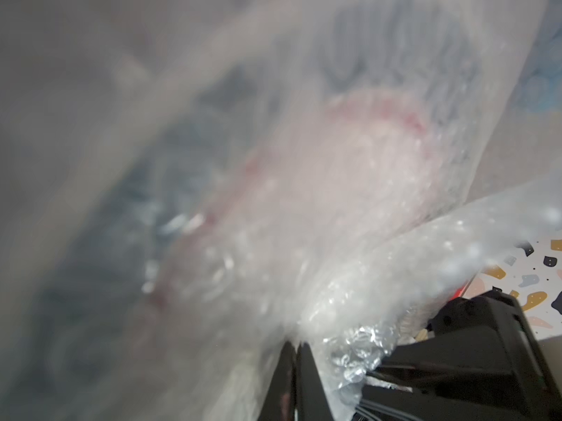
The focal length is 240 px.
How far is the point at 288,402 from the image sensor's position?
6.4 centimetres

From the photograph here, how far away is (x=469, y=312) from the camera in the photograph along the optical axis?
0.115 m

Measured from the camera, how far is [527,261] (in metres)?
0.477

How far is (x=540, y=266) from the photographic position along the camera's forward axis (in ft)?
1.520

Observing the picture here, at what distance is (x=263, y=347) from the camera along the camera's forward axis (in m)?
0.089

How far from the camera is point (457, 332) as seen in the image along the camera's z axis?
0.351 ft

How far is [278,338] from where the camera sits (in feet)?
0.298

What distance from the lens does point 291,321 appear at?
0.308 feet

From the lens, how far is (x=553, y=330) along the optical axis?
458 millimetres
